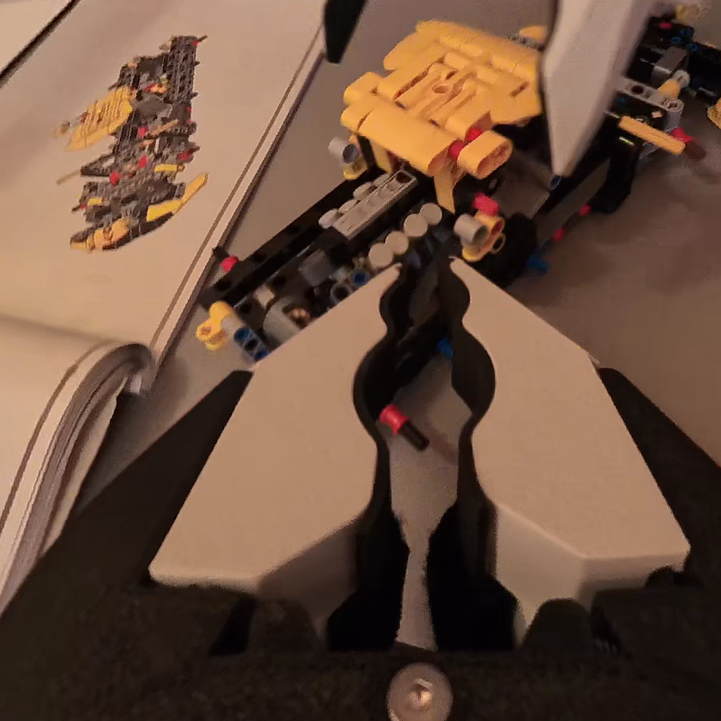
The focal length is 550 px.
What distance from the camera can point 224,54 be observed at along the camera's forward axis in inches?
12.49

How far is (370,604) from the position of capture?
0.548 ft

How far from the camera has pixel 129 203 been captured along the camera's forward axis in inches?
10.66

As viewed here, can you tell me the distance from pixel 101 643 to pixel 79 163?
11.45 inches

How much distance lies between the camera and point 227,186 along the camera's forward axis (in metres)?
0.263

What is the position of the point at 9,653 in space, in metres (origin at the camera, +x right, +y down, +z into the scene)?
(-0.035, 0.030, 0.065)

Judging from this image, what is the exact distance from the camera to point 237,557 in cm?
7.0

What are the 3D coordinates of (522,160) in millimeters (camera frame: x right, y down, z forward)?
(57, -70, 179)

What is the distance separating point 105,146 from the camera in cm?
30.0

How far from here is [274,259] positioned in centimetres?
19.6

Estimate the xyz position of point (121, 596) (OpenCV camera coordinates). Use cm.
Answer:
(-2.6, 2.6, 6.8)

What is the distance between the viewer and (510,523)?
0.229ft

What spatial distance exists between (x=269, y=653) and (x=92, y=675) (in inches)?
0.68

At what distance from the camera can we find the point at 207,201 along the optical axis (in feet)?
0.853
